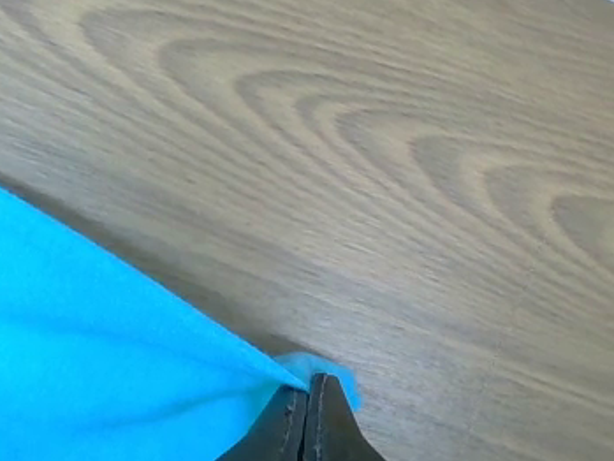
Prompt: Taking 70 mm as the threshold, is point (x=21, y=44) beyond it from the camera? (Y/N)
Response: Y.

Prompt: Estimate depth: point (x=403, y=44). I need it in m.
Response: Roughly 0.189 m.

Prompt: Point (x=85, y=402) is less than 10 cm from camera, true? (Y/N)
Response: N.

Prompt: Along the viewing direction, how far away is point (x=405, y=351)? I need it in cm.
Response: Roughly 17.8 cm.

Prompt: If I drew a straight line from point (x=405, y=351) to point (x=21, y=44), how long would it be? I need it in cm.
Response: Roughly 12.1 cm.

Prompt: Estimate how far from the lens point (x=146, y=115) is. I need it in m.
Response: Roughly 0.177 m.

